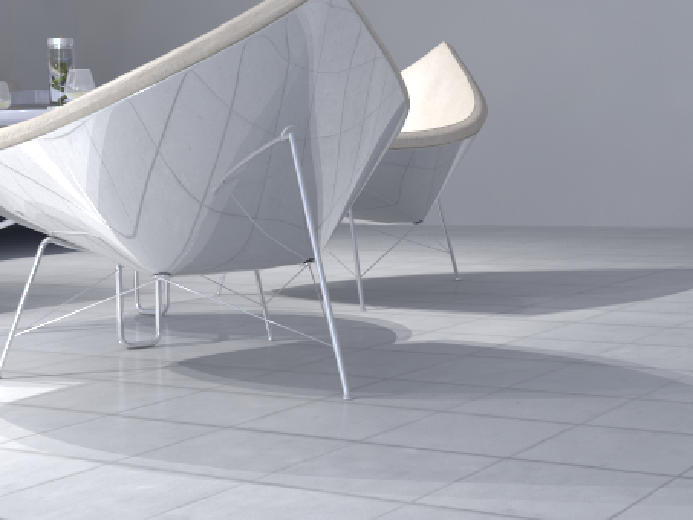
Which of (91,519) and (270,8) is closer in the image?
(91,519)

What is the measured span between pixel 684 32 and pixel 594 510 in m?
5.11

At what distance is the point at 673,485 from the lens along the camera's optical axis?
5.64 ft

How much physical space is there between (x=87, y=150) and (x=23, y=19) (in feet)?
20.5

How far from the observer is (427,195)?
12.6ft

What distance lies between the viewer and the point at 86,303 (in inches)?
158

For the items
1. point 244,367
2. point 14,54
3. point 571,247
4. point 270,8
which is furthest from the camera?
point 14,54

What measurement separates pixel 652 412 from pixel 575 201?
467 cm

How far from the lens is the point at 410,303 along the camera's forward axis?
12.3 feet

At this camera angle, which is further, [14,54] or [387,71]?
[14,54]

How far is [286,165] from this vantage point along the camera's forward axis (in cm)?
250

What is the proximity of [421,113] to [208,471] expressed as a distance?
2.42 metres

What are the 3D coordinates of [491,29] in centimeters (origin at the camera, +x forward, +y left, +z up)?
(695, -75, 119)

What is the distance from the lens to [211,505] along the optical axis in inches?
67.7

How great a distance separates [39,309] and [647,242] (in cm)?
274

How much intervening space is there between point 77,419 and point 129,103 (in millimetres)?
533

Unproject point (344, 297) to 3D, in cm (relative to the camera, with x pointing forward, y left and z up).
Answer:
(395, 0, -11)

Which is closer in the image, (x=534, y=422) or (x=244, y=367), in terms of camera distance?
(x=534, y=422)

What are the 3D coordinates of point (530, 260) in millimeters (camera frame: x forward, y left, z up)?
(4939, -672, -3)

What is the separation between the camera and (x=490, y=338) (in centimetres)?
304

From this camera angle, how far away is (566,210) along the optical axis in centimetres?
680

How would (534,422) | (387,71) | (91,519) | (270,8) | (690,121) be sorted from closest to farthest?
(91,519), (534,422), (270,8), (387,71), (690,121)

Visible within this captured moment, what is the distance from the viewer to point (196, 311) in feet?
12.3
